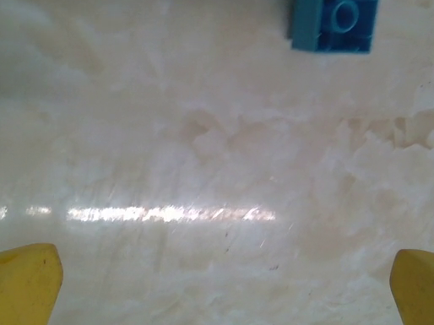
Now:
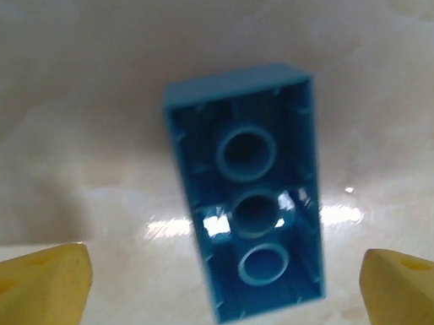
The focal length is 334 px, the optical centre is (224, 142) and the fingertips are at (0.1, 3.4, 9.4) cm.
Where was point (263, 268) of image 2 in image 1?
[342, 23]
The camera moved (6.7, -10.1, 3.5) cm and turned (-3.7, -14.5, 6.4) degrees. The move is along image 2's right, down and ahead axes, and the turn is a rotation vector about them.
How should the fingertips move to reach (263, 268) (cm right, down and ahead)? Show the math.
In image 1: (342, 23)
Lens distortion: small
Corrected for the turn = (342, 23) rotated by (3.7, 14.5, -6.4) degrees = (435, -40)
Disparity in y = -40 - 268 = -308 px
Pixels from centre = -40 - 142 = -182 px
Depth = (focal length · move down - pixels from centre · move ahead) / disparity = (334 · (-10.1) - (-182) · 3.5) / (-308) = (-3373.4 - (-637)) / (-308) = -2736.4 / (-308) = 8.9 cm
Right of the camera = (x - centre x) · depth / focal length = (263 - 224) · 8.9 / 334 = 1.0 cm
Down from the camera = (y - centre y) · depth / focal length = (268 - 142) · 8.9 / 334 = 3.4 cm
From the fingertips = (right, down, depth) - fingertips = (1.0, 3.4, 8.9) - (0.1, 3.4, 9.4) = (0.9, 0.0, -0.5) cm
Is that point where the fingertips would close? yes
